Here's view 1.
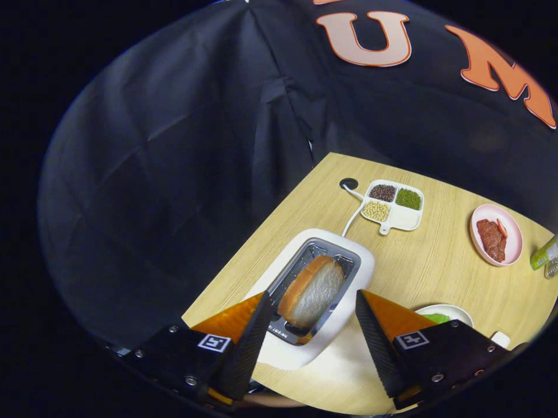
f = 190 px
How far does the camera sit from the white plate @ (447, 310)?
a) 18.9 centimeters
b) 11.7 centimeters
a
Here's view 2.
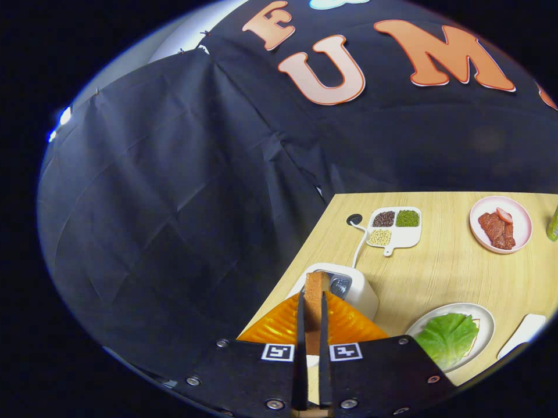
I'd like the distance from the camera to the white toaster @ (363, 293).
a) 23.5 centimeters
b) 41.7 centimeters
a
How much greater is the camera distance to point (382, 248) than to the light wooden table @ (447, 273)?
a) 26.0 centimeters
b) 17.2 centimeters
b
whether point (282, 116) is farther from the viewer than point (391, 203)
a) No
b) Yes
b
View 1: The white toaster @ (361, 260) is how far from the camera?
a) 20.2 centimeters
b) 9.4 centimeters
a
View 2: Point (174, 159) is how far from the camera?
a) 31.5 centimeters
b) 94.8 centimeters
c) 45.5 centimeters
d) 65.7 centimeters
d
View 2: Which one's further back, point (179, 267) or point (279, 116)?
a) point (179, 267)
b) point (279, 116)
b
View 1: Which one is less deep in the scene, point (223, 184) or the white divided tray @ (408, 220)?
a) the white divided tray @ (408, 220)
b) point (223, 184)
a
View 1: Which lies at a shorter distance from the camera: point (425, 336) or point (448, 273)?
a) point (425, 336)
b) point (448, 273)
a
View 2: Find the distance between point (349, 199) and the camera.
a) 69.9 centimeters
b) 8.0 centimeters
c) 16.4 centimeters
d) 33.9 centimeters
a
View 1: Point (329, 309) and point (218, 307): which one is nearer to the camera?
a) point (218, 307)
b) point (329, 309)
b
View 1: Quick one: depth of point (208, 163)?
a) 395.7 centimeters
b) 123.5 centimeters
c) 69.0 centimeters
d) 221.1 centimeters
c
